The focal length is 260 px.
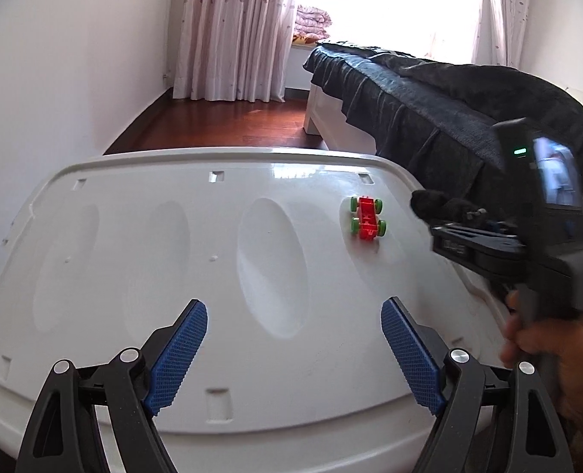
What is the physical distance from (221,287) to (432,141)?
401mm

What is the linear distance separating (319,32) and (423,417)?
2194mm

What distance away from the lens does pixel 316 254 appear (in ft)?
0.91

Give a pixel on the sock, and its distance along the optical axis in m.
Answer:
(435, 206), 0.243 m

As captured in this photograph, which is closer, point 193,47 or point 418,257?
point 418,257

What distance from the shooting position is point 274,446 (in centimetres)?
13.8

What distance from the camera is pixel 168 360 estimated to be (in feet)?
0.24

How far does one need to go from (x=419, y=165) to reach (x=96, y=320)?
0.51m

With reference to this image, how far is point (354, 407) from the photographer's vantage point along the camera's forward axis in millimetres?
163

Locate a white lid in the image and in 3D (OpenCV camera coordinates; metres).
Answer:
[131, 257], at (-0.163, 0.021, 0.233)

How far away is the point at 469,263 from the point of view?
0.452 ft

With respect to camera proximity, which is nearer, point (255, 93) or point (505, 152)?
point (505, 152)

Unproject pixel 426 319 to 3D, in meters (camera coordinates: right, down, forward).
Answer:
(0.133, 0.083, 0.228)

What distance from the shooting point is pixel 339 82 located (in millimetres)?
758

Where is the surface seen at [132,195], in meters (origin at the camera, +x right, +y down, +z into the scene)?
(-0.209, -0.053, 0.298)

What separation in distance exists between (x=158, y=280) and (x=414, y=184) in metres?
0.39

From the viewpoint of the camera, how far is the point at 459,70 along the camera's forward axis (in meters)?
0.36

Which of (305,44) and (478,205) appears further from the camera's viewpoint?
(305,44)

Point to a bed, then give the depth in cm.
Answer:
[444,120], 36.1 cm

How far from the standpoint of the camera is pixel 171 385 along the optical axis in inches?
2.80

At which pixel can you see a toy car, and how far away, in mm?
(367, 224), 298 mm
